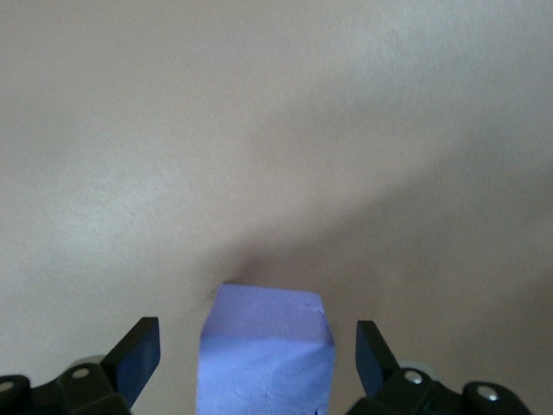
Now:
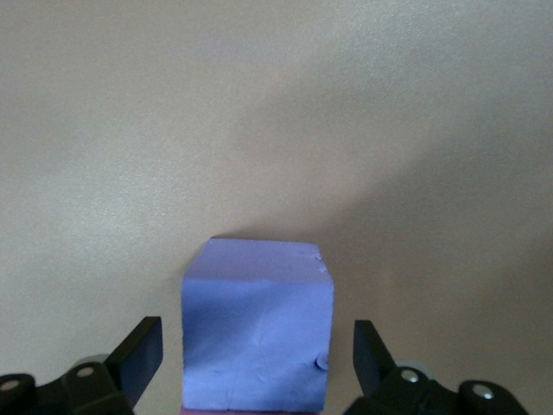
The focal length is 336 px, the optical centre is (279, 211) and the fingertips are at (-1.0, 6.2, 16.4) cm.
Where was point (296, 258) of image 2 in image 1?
[302, 311]
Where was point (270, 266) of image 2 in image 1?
[279, 321]
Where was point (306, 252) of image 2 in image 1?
[310, 304]
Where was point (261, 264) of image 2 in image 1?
[270, 318]
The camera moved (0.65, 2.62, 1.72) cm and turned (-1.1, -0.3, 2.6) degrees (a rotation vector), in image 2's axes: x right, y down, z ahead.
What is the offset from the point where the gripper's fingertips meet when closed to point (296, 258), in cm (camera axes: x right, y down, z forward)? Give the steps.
Match in image 1: (302, 311)
Lens distortion: small
Corrected for the turn = (302, 311) rotated by (1.1, 0.3, -2.6) degrees = (308, 303)
Shift in y = 303 - 258 = 45 px
Pixels from centre = 303 - 211 = 92 px
Depth = (focal length × move down - pixels from centre × move ahead) / shift = (336 × 2.62 - 92 × 1.72) / 45 = (880.32 - 158.24) / 45 = 722.08 / 45 = 16.0 cm
Right of the camera = (x - centre x) × depth / focal length = (296 - 279) × 16.0 / 336 = 0.8 cm
Down from the camera = (y - centre y) × depth / focal length = (258 - 211) × 16.0 / 336 = 2.2 cm
Offset = (right, down, depth) - fingertips = (0.8, 2.2, 16.0) - (-1.0, 6.2, 16.4) = (1.8, -4.0, -0.4) cm
Would closing now pinch that exact spot? no
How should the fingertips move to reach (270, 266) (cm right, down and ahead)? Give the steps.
Match in image 1: (279, 321)
Lens distortion: small
Corrected for the turn = (279, 321) rotated by (1.1, 0.3, -2.6) degrees = (286, 314)
Shift in y = 314 - 266 = 48 px
Pixels from centre = 314 - 211 = 103 px
Depth = (focal length × move down - pixels from centre × move ahead) / shift = (336 × 2.62 - 103 × 1.72) / 48 = (880.32 - 177.16) / 48 = 703.16 / 48 = 14.6 cm
Right of the camera = (x - centre x) × depth / focal length = (270 - 279) × 14.6 / 336 = -0.4 cm
Down from the camera = (y - centre y) × depth / focal length = (266 - 211) × 14.6 / 336 = 2.4 cm
Offset = (right, down, depth) - fingertips = (-0.4, 2.4, 14.6) - (-1.0, 6.2, 16.4) = (0.6, -3.8, -1.8) cm
Would closing now pinch that exact spot? no
